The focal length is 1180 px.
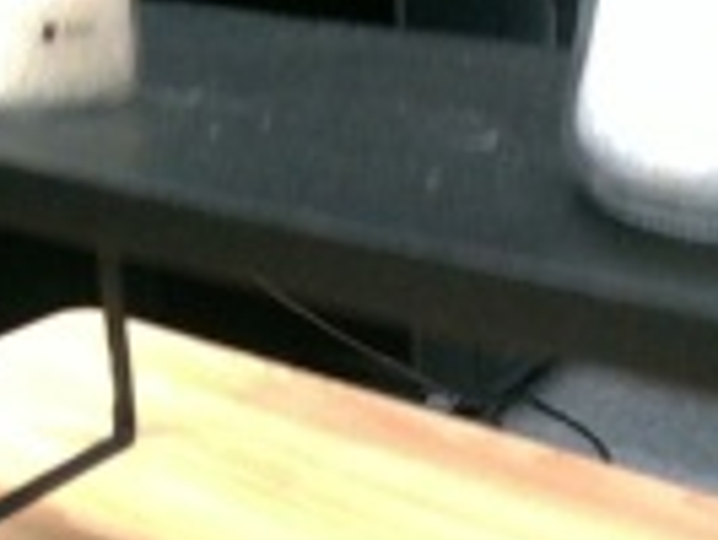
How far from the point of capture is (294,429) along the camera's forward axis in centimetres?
46.3

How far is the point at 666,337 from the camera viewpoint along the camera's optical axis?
0.617 feet

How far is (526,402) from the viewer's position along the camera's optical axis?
6.591 ft

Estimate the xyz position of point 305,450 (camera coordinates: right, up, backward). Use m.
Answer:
(-0.020, -0.069, -0.448)

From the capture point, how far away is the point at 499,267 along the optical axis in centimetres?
20.1

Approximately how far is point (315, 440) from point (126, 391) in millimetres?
78

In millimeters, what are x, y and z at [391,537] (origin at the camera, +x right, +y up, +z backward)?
(11, -90, -395)

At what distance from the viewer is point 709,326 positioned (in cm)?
18.4

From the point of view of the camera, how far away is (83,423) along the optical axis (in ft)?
1.530

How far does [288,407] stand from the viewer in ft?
1.568

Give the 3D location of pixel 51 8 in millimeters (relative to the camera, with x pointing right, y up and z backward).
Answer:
(-77, 65, -296)

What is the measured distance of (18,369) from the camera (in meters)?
0.511

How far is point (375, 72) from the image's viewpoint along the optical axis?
346mm

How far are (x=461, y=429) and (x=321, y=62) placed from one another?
0.172 meters
